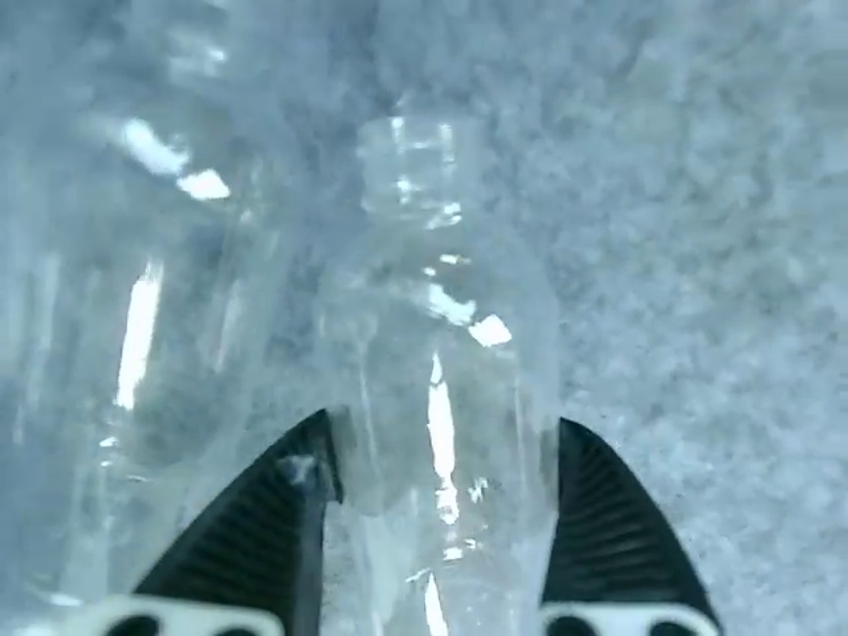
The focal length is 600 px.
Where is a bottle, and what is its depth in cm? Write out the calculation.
Location: (437, 318)
Edge pixels: (326, 375), (557, 375)
Size in pixels = 557 - 326 = 231 px
Physical size ≈ 4.8 cm
Depth = focal length × physical size / size in pixels = 600 × 4.8 / 231 = 12.5 cm
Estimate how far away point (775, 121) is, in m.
0.11
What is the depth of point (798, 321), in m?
0.12
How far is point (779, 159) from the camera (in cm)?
10.8
